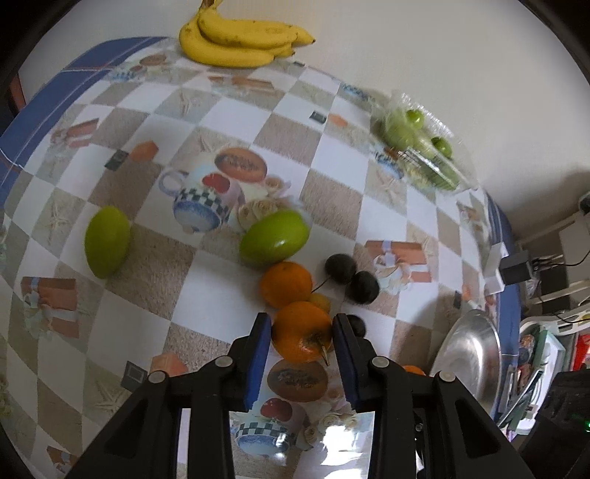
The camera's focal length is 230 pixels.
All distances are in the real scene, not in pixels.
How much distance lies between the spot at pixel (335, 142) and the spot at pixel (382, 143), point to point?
roughly 9.0 centimetres
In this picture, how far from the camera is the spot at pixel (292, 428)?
roughly 15.1 centimetres
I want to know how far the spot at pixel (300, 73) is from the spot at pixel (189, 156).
roughly 25.4 centimetres
